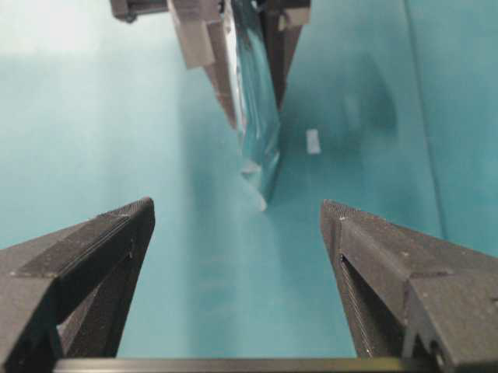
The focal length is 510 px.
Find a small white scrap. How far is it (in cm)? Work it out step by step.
Pixel: (312, 134)
Opposite edges: (310, 129), (314, 154)
Span in pixels = sqrt((314 - 310)^2 + (154 - 129)^2) = 25 px
Real span: about 2.0 cm
Depth = focal length * real span / span in pixels = 510 * 2.0 / 25 = 40.8 cm
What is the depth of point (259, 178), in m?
0.364
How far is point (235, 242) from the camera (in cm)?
36.7
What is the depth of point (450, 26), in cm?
40.3
